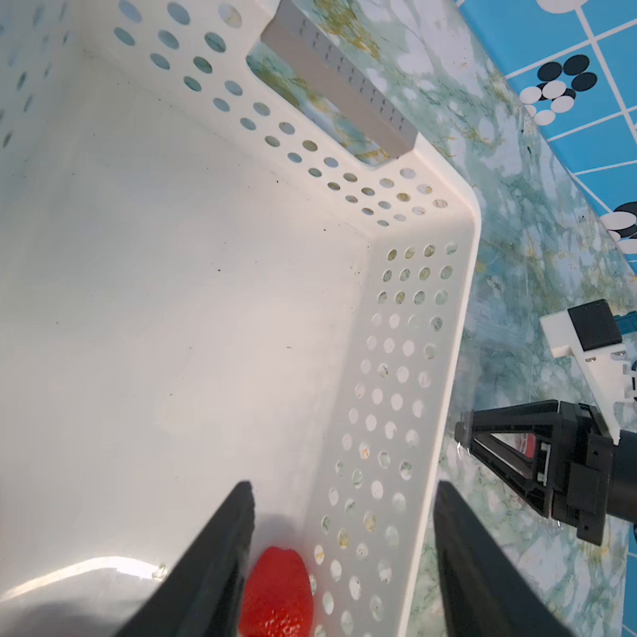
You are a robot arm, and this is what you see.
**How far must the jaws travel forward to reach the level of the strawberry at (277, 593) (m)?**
0.041

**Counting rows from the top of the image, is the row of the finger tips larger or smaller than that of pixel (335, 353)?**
Larger

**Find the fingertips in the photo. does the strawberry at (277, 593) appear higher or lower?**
Lower

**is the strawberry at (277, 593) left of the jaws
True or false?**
True

